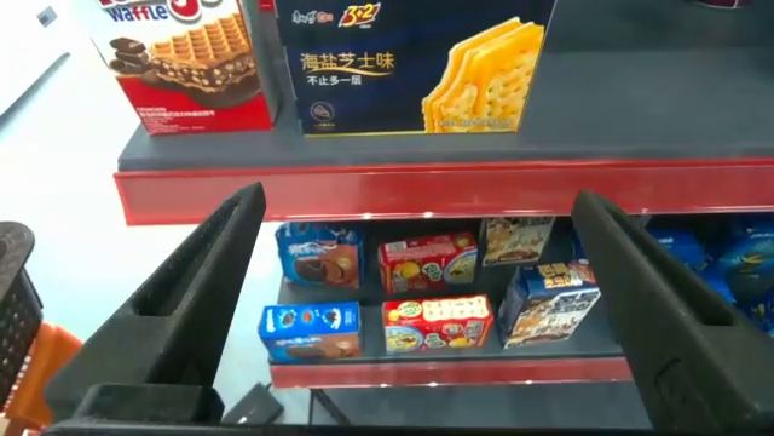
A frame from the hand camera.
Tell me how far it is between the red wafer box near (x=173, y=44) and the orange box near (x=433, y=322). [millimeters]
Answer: 469 mm
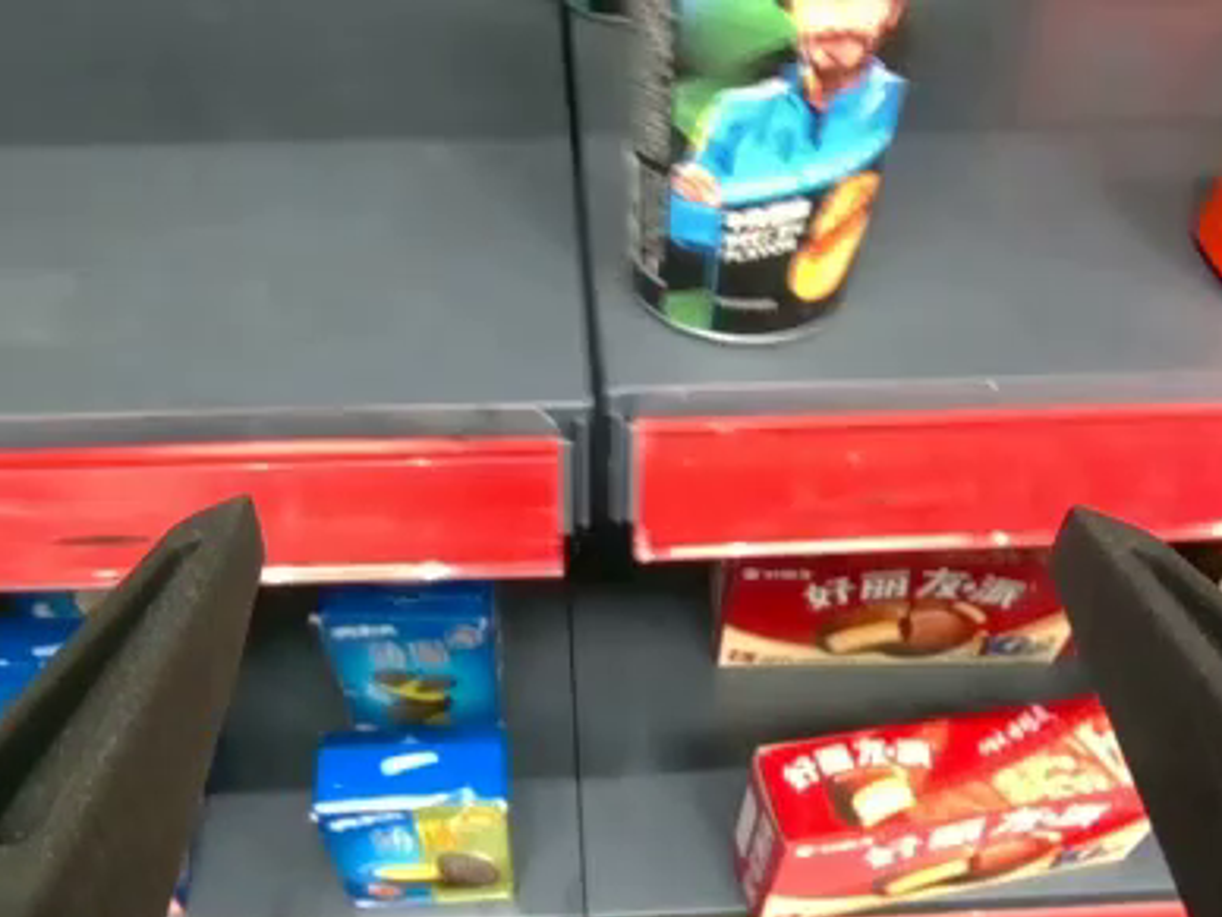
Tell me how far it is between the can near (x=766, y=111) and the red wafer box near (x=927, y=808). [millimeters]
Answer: 417 mm
